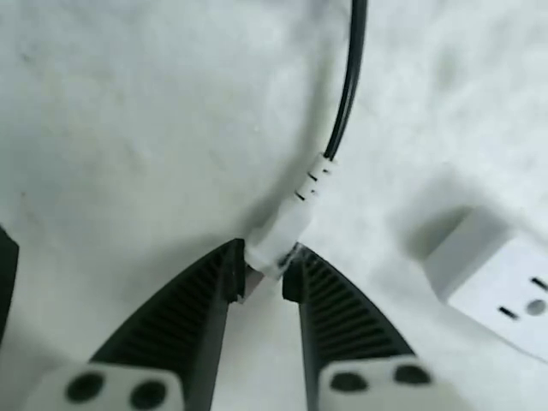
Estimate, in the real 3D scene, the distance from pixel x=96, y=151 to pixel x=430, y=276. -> ~12.1 centimetres
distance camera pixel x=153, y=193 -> ~14.0 centimetres
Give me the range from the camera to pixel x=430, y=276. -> ~12.5 centimetres
